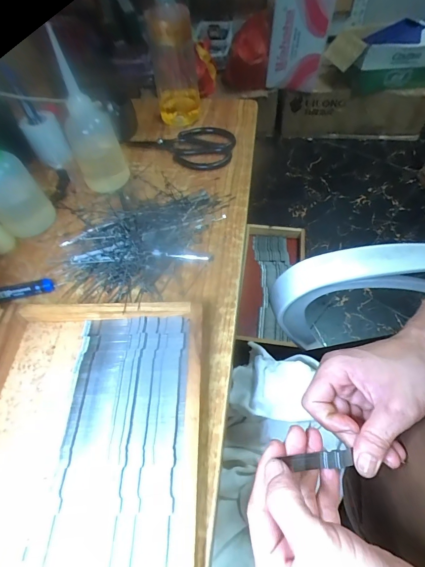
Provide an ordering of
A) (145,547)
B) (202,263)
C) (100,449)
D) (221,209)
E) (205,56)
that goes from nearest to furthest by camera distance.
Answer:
1. (145,547)
2. (100,449)
3. (202,263)
4. (221,209)
5. (205,56)

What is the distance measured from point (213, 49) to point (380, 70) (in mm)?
880

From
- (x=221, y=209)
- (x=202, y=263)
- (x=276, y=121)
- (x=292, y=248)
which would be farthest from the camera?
(x=276, y=121)

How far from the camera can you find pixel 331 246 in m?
1.35

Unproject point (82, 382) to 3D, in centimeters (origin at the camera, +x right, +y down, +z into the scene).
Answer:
(-12.0, 9.2, 29.4)

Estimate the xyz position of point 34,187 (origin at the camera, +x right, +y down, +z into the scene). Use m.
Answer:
(-0.226, -0.122, 0.405)

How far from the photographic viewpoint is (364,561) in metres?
0.17

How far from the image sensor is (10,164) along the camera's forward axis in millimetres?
370

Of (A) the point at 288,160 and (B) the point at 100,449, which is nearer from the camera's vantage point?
(B) the point at 100,449

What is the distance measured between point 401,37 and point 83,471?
2082mm

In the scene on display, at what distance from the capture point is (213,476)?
0.825 feet

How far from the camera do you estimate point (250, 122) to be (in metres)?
0.55

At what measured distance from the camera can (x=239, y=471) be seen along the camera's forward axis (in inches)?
15.74

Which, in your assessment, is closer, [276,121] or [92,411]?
[92,411]

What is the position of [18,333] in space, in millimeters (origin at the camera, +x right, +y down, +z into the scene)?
(-196, 51, 321)

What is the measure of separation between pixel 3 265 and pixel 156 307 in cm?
21.8

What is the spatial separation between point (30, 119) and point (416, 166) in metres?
1.79

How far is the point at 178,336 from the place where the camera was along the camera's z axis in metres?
0.31

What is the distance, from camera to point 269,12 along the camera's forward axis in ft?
4.96

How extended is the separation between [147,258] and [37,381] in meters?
0.17

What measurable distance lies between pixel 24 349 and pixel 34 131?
1.126 ft

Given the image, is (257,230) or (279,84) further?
(279,84)

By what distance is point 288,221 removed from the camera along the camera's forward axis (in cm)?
146.2
